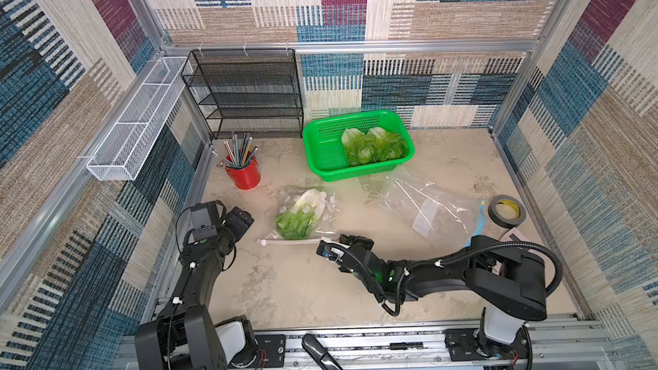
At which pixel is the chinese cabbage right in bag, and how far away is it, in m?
(386, 145), 1.045 m
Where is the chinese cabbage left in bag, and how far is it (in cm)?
(358, 148), 103.4 cm
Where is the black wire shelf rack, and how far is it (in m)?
(242, 93), 1.111 m
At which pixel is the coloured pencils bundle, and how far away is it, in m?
(234, 156), 1.020 m
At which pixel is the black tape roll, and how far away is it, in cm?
(506, 223), 95.0 cm
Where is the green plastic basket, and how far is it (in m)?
(358, 144), 1.038 m
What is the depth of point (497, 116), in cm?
121.0
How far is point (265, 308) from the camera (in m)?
0.818
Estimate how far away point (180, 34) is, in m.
0.927
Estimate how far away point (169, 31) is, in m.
0.919
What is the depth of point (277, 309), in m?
0.818
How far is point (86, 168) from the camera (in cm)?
63.1
